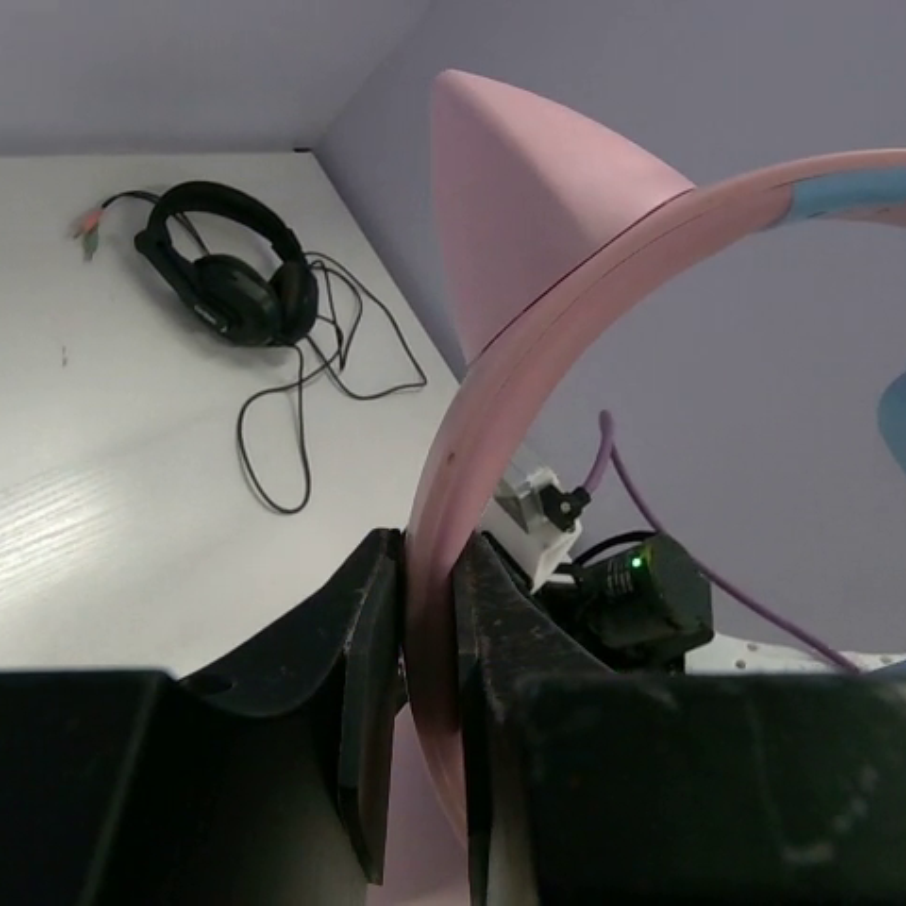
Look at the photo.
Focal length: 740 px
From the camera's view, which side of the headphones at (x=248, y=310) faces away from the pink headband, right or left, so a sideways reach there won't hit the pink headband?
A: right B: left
B
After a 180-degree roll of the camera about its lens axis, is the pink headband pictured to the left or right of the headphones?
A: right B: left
B
